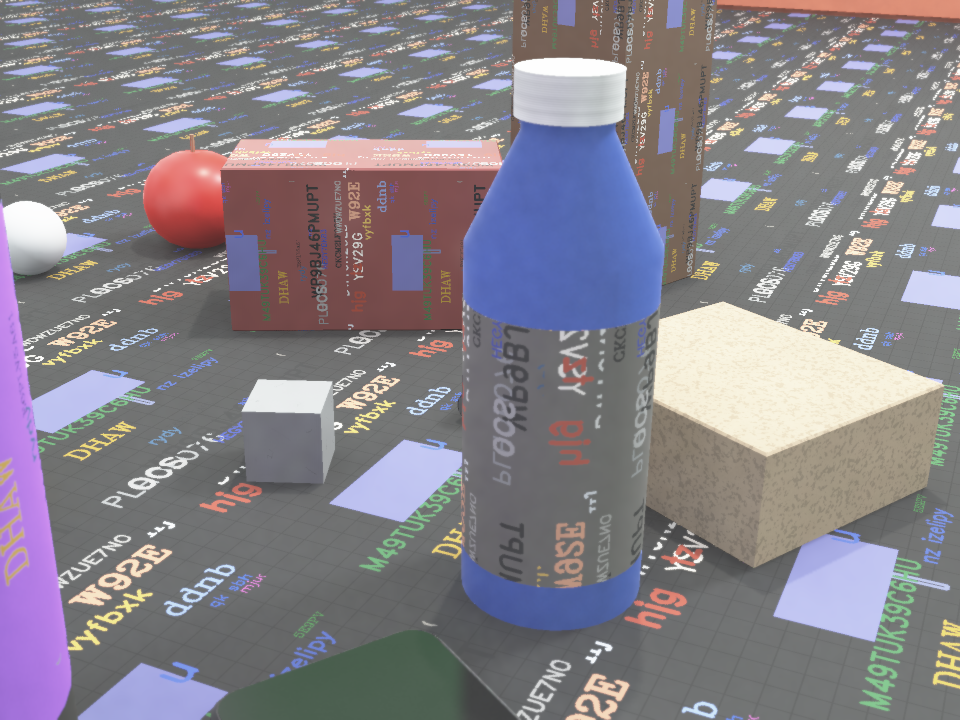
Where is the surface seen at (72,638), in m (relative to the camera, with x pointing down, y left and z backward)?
(0.082, 0.119, -0.349)

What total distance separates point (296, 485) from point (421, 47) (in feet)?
3.65

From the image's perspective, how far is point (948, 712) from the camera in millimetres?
323

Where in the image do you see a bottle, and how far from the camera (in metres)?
(559, 359), 0.321 metres

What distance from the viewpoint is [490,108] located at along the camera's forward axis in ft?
3.62

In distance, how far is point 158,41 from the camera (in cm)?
148.4

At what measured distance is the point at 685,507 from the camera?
40.6cm

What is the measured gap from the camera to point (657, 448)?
1.350ft

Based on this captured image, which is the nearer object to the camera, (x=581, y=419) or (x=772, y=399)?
(x=581, y=419)

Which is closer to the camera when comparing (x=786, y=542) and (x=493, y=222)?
(x=493, y=222)

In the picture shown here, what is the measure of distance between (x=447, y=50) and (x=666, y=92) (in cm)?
88.6

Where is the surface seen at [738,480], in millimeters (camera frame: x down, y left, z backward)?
(39, -83, -383)

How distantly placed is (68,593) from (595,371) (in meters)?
0.18

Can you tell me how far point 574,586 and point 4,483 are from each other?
6.90 inches

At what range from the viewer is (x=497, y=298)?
32.2 cm

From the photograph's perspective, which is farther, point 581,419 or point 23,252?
point 23,252

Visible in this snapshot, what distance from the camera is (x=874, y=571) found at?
38.7 centimetres

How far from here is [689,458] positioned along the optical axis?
39.9 cm
